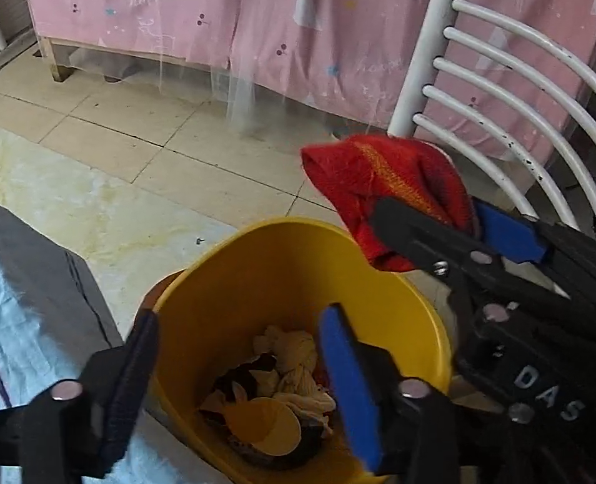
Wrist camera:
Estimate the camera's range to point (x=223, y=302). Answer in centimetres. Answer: Around 36.2 centimetres.
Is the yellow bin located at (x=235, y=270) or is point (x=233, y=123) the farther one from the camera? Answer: Point (x=233, y=123).
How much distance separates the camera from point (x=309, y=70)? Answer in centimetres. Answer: Around 101.2 centimetres.
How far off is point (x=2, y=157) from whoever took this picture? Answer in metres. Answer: Around 1.125 metres.
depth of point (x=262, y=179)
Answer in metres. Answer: Around 1.203 metres.
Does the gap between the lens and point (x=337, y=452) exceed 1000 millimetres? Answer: No.
